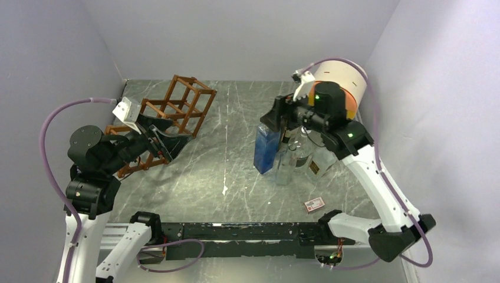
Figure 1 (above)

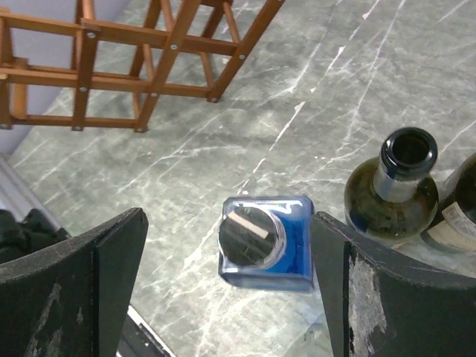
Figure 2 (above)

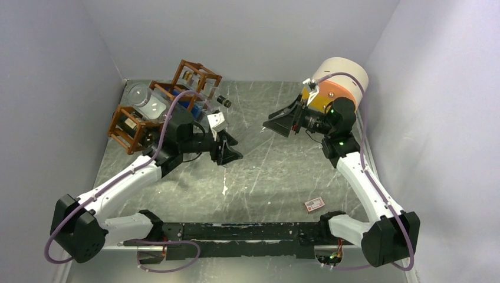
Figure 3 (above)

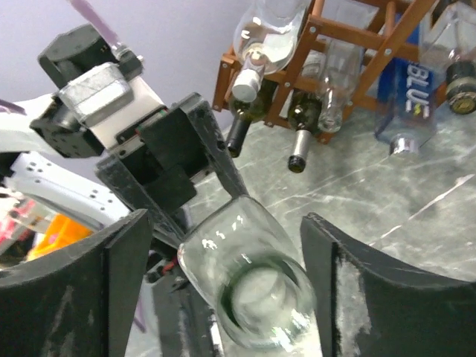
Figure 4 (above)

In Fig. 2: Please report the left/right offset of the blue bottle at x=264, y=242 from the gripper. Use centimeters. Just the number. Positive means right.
1.8
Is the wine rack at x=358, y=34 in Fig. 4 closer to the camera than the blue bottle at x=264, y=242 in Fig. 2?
Nope.
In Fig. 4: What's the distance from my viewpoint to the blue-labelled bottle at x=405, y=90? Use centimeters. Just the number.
44.0
